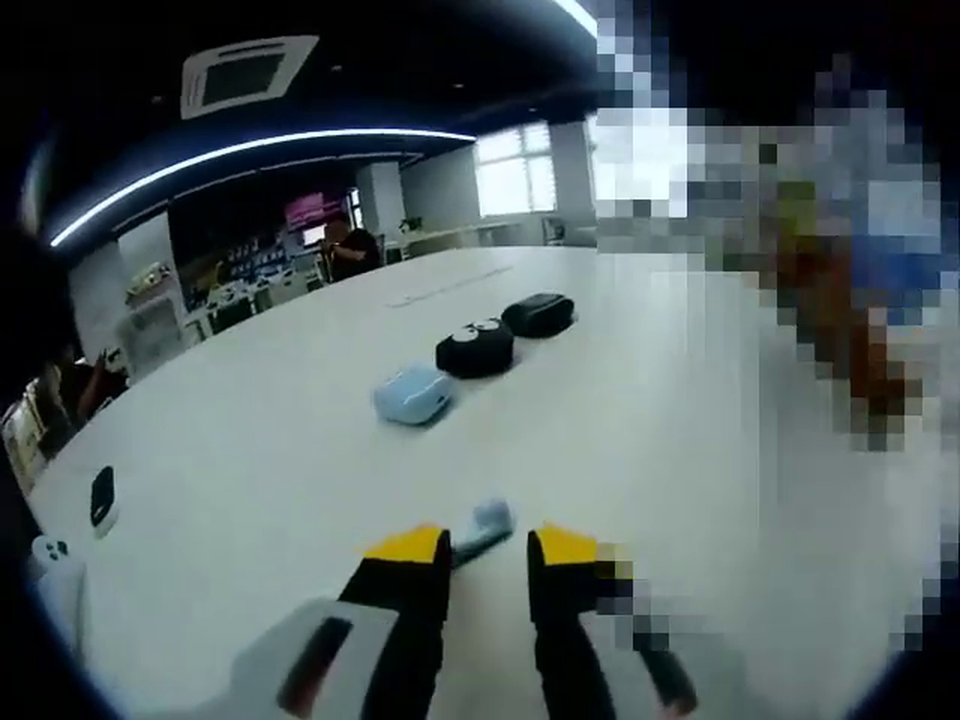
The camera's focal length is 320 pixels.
the depth at the light blue case?
a: 56.0 centimeters
b: 93.2 centimeters
c: 20.3 centimeters
d: 33.7 centimeters
Answer:
c
Verify: width of the light blue case > 7 centimeters?
a: No
b: Yes
Answer:
a
